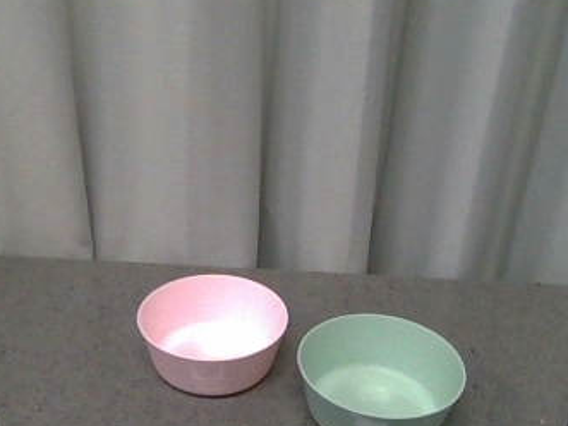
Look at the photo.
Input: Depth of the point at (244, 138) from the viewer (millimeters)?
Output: approximately 646 millimeters
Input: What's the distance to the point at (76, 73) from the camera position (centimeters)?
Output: approximately 63.3 centimeters
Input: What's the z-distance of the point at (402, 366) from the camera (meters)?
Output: approximately 0.537 meters
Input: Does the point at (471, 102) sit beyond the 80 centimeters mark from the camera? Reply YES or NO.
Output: NO
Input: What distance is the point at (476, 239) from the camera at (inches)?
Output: approximately 27.8 inches
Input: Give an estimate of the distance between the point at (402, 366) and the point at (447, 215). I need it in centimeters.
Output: approximately 21.0 centimeters
